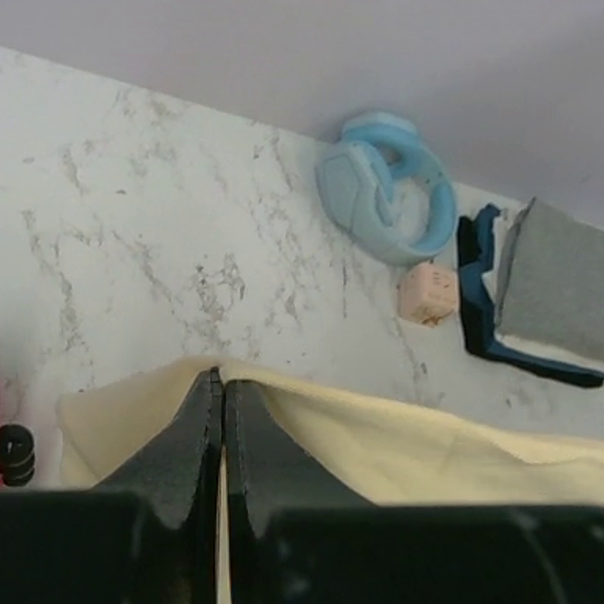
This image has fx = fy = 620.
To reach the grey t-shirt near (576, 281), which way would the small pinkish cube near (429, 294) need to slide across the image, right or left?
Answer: right
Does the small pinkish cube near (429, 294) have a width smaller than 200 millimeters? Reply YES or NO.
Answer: YES
